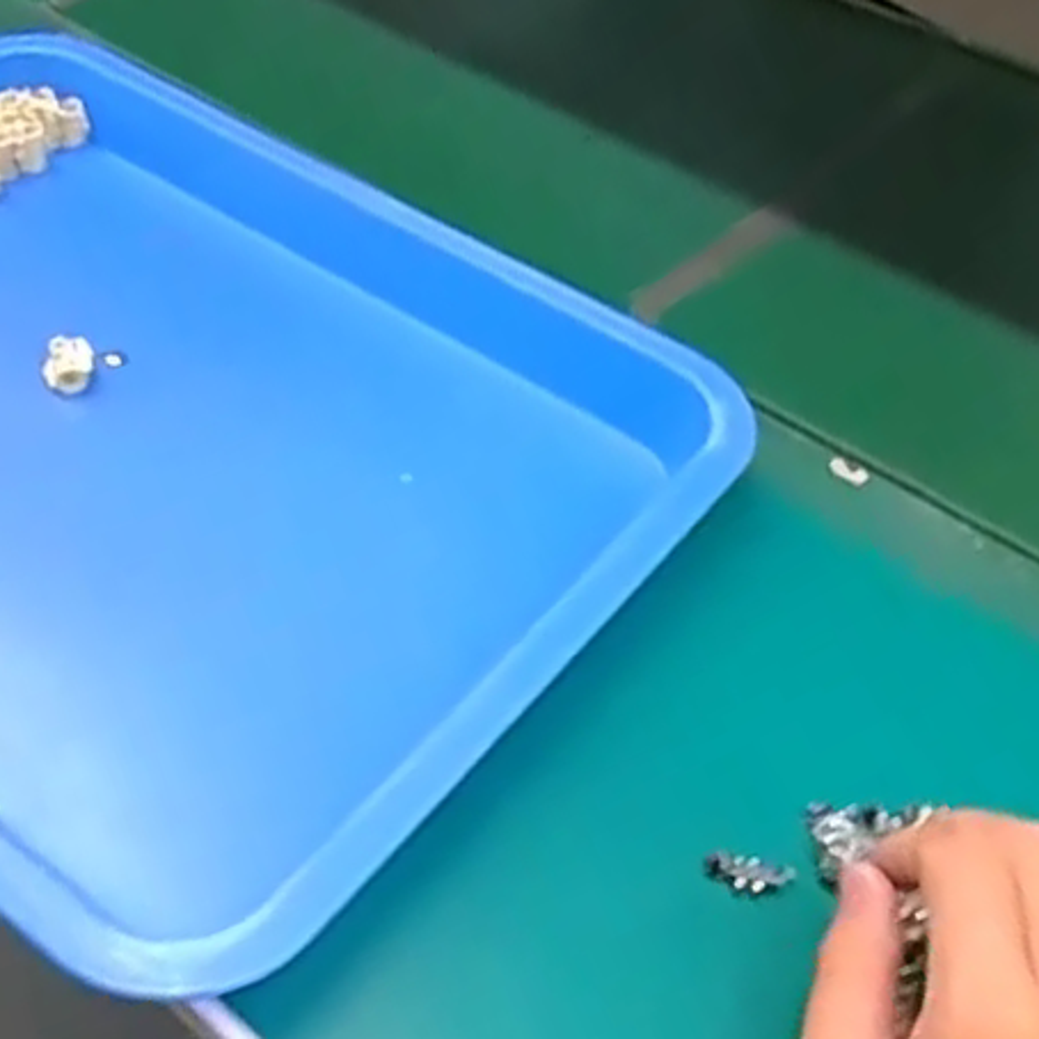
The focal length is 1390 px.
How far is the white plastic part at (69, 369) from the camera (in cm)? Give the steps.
Opposite edges: (68, 335), (68, 397)
Actual size: about 2.5 cm
Size in pixels = 397 - 335 = 62 px
Distance from the camera = focal length * actual size / size in pixels = 1390 * 2.5 / 62 = 56.0 cm
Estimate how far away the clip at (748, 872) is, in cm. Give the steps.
Opposite edges: (702, 864), (792, 882)
Actual size: about 2.9 cm
Size in pixels = sqrt((792 - 702)^2 + (882 - 864)^2) = 92 px
Distance from the camera = focal length * actual size / size in pixels = 1390 * 2.9 / 92 = 43.8 cm
